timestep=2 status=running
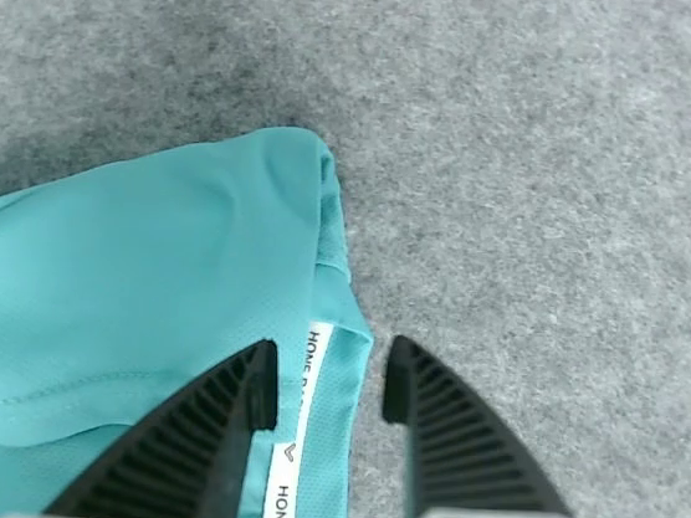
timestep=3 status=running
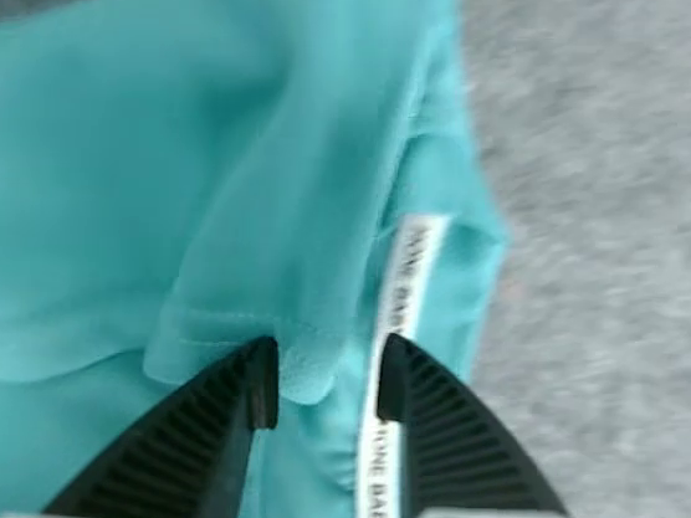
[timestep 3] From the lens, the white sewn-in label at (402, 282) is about 12.7 centimetres away.
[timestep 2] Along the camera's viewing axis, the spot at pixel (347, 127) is 19.1 centimetres out.
